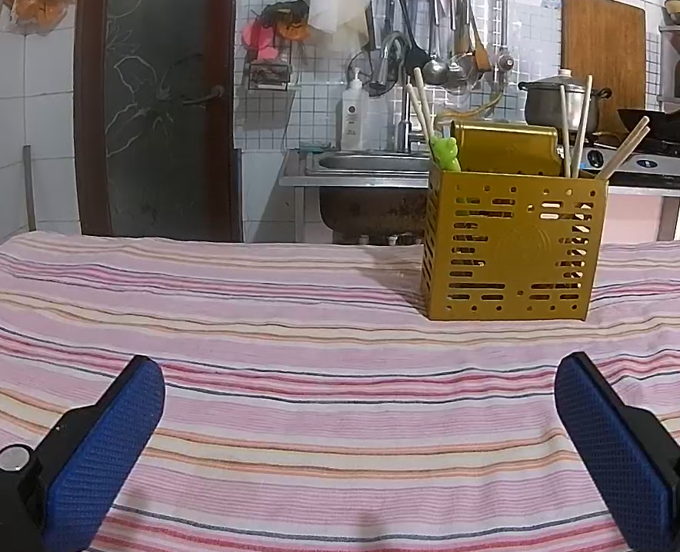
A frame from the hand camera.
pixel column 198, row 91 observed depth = 154 centimetres
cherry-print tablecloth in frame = no
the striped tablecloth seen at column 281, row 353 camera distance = 34 centimetres
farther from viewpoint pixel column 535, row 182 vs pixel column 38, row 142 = pixel column 38, row 142
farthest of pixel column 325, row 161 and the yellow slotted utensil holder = pixel column 325, row 161
